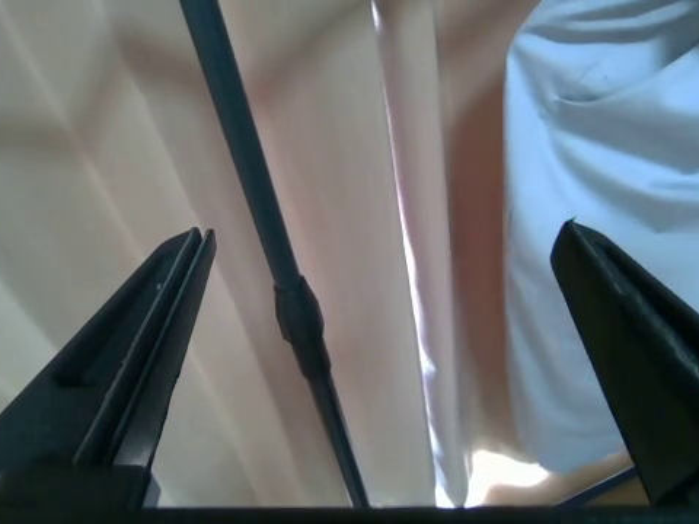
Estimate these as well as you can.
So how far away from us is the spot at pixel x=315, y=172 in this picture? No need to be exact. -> approx. 457mm
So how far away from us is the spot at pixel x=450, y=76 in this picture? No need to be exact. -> approx. 440mm
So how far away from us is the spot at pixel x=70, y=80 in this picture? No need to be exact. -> approx. 332mm
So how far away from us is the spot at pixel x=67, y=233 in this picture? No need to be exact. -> approx. 401mm
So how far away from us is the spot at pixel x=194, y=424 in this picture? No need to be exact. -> approx. 560mm
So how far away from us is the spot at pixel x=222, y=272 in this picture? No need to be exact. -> approx. 489mm
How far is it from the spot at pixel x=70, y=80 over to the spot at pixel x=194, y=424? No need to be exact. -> approx. 395mm
